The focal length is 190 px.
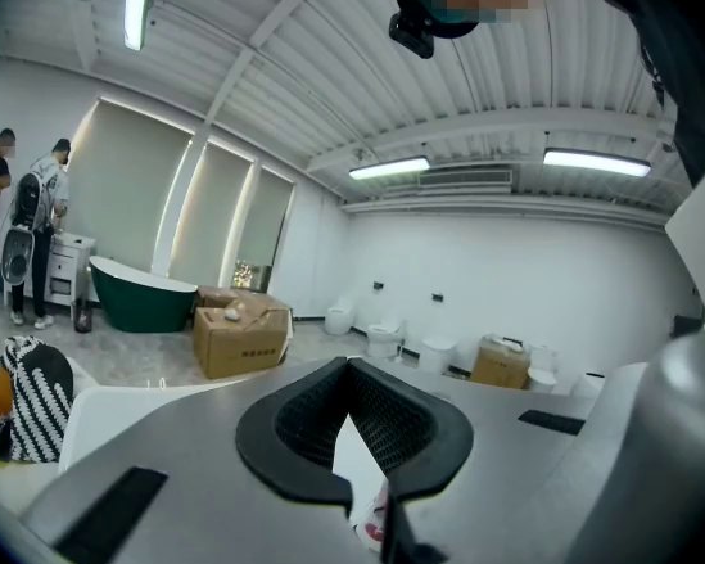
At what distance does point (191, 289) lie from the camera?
6.230 ft

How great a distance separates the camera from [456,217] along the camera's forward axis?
2.904 m

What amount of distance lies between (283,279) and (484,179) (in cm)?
340.7

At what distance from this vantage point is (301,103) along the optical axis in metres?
1.630

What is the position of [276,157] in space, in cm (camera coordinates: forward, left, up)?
(251.0, 116.5, 192.9)

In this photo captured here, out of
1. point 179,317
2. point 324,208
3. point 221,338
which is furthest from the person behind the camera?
point 324,208

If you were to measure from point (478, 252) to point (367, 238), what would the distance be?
81.62 inches

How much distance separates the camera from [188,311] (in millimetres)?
1861

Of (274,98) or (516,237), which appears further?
(516,237)

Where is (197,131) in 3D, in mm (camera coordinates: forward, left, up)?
(1736, 2145, 2056)

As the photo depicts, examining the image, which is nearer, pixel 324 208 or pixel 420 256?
pixel 420 256

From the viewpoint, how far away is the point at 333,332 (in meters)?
3.377

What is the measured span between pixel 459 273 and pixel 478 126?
6.708ft

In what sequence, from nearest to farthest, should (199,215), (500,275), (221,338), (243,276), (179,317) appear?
(221,338) < (179,317) < (199,215) < (500,275) < (243,276)

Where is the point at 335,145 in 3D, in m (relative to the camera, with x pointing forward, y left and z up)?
(2.392, 0.221, 1.962)

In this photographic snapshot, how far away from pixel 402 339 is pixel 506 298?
1.657m

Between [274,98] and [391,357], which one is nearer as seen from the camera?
[274,98]

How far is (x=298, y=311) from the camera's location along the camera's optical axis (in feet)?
11.736

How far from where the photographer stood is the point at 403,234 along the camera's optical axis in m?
3.438

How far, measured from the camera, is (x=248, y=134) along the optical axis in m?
2.038

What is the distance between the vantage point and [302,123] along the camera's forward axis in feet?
6.506

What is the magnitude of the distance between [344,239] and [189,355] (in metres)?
3.475

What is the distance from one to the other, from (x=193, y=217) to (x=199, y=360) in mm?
1962
